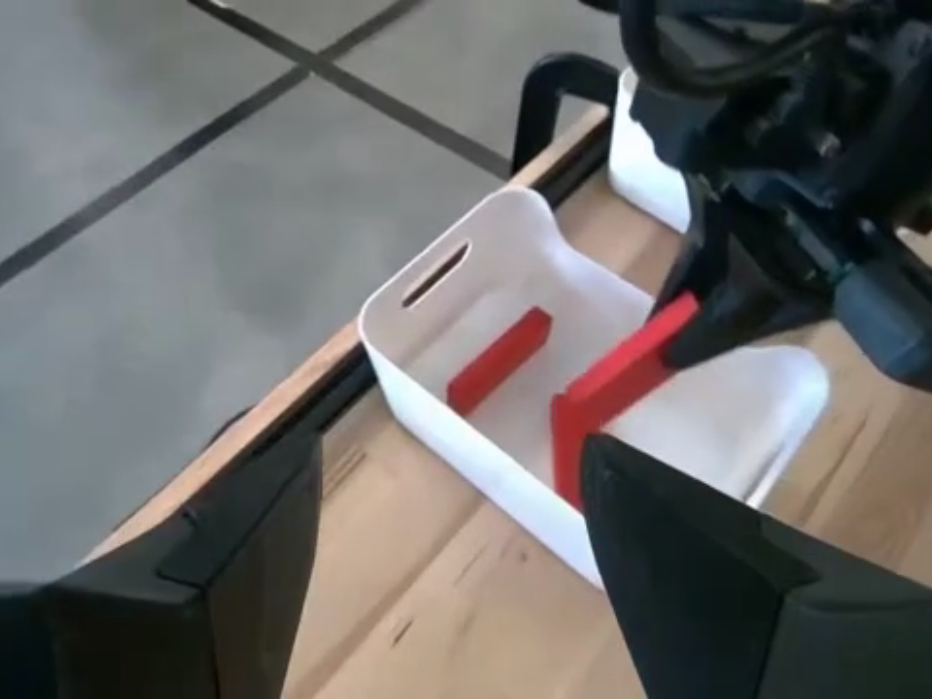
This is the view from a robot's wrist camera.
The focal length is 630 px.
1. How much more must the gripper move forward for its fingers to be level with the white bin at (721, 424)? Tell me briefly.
About 0.227 m.
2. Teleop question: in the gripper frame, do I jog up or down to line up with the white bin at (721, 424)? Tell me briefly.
Go down.
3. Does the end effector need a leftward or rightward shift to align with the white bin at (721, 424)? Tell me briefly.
Right, that's it.
